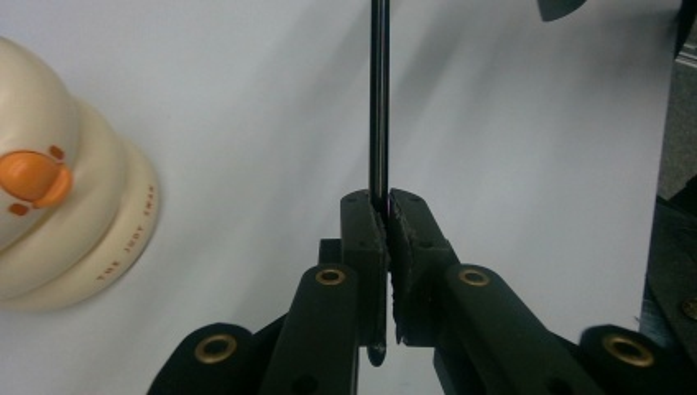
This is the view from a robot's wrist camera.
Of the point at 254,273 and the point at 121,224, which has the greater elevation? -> the point at 121,224
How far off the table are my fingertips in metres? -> around 0.088 metres
